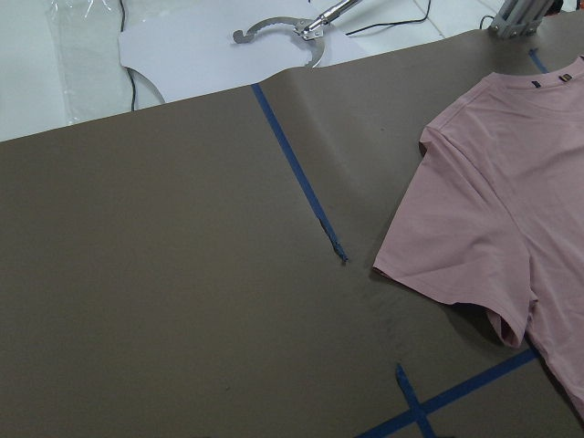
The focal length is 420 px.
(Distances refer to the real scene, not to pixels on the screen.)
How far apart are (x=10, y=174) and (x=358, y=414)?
1.334 ft

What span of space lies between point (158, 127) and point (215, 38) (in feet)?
0.958

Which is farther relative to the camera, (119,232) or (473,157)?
(473,157)

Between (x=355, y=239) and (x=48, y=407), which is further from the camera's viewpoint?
(x=355, y=239)

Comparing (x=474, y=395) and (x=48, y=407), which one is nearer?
(x=48, y=407)

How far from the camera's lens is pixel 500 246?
1.473ft

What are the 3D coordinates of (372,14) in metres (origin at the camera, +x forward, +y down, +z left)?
(0.776, -0.380, -0.147)

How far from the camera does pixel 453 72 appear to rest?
1.865 ft

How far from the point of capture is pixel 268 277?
40.7 cm

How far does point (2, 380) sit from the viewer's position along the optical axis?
0.342 meters

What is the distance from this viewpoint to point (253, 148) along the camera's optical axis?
475mm

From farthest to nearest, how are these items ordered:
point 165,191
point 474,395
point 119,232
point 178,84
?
point 178,84
point 165,191
point 119,232
point 474,395

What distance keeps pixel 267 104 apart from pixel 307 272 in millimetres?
215

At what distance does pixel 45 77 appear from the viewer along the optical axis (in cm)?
62.3

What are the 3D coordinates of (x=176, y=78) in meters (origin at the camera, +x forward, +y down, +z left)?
(0.643, -0.216, 0.175)

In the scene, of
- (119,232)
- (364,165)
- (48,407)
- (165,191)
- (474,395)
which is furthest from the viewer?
(364,165)

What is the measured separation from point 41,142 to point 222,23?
0.390 m

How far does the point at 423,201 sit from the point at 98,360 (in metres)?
0.356

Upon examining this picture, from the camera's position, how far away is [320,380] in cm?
36.9

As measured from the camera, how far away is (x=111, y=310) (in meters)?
0.377

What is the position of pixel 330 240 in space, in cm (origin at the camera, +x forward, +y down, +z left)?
(43.2, 1.9, -3.9)

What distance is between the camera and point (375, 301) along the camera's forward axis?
16.03 inches

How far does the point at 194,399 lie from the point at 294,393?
0.083 metres
